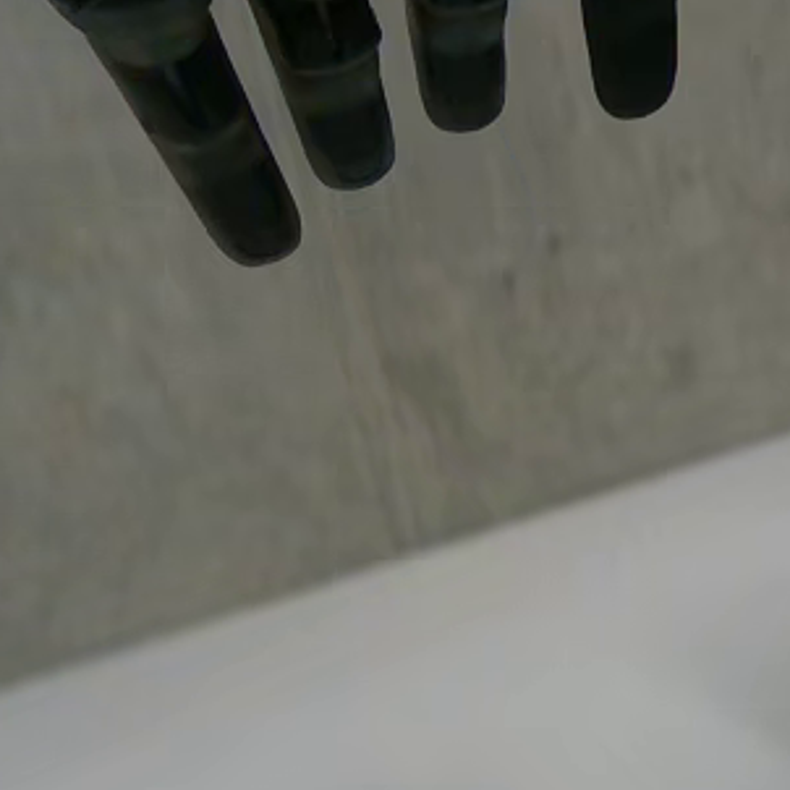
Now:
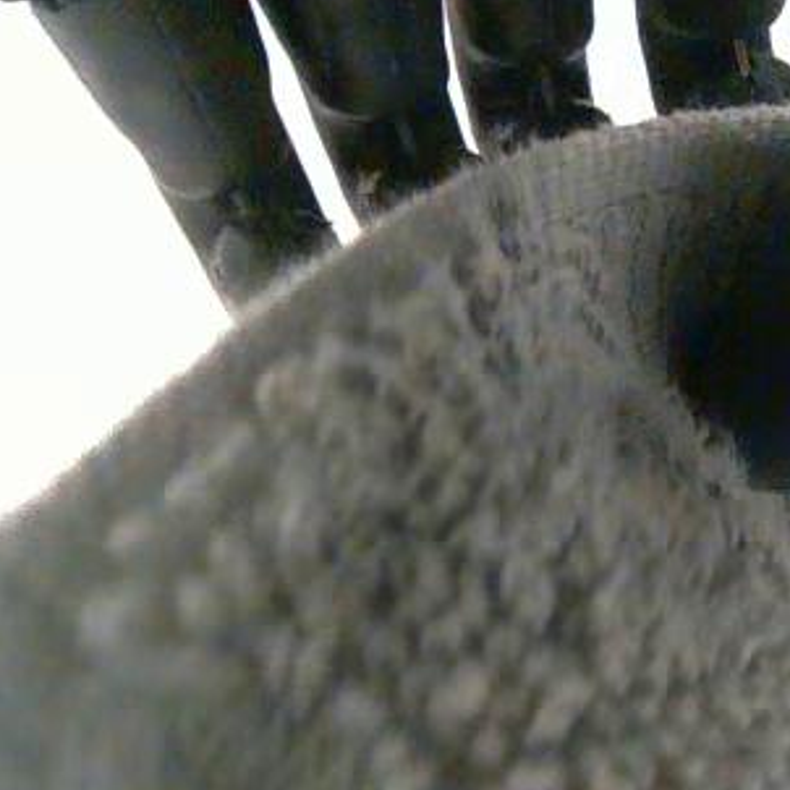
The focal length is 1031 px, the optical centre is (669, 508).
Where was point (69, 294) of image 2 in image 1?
out of view
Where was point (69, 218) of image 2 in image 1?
out of view
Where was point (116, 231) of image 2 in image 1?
out of view
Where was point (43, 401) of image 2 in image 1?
out of view
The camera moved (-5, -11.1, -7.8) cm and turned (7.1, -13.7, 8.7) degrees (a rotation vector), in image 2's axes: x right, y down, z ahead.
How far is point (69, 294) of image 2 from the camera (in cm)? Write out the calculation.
In image 1: out of view, so can't triangulate
Depth: about 61.2 cm
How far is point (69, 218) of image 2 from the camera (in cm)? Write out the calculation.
In image 1: out of view, so can't triangulate
Depth: about 61.3 cm
